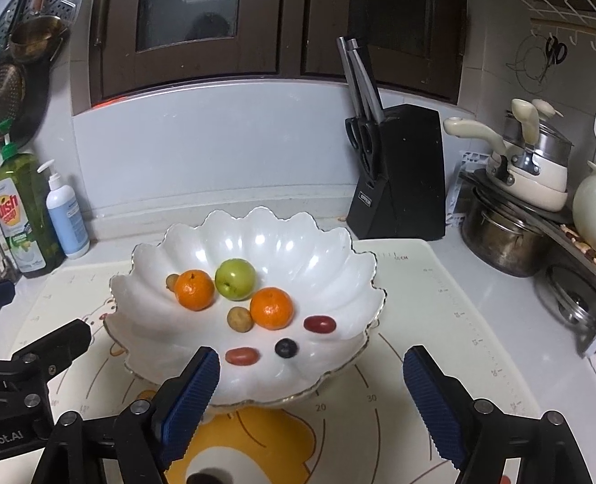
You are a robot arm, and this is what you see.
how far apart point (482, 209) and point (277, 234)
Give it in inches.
14.1 in

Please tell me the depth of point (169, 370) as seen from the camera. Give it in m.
0.216 m

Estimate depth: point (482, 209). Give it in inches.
16.4 in

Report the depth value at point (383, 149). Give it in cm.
36.1 cm

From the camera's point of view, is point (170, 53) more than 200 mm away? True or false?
True

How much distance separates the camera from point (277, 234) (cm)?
37.6 cm

